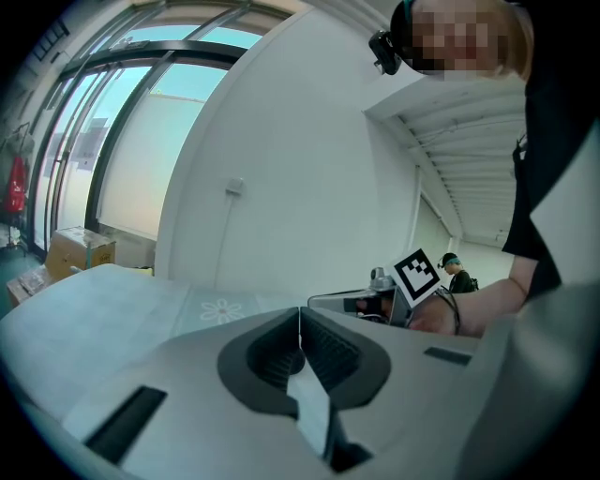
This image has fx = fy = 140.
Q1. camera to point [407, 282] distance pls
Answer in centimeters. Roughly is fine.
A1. around 15 centimeters

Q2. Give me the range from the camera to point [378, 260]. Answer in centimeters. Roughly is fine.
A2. around 130 centimeters

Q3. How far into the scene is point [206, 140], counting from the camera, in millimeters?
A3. around 626 millimeters

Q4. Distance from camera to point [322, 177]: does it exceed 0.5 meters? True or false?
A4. true

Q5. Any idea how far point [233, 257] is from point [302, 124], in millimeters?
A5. around 1000 millimeters

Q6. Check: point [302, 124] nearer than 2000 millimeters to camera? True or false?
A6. true

